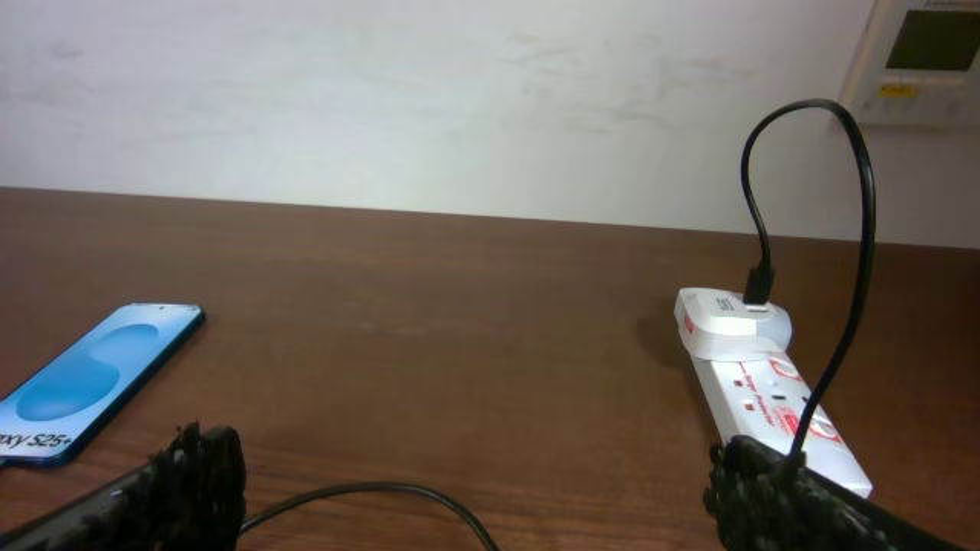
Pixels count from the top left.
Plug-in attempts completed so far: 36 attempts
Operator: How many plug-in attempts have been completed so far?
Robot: 36 attempts
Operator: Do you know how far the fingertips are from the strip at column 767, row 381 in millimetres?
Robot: Distance is 304 millimetres.
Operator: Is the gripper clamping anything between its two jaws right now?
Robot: No, the two jaws are spread apart with nothing clamped between them, though a cable runs close by.
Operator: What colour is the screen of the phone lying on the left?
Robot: The phone's screen is light blue.
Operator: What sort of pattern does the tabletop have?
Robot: The tabletop has a streaky wood-grain pattern.
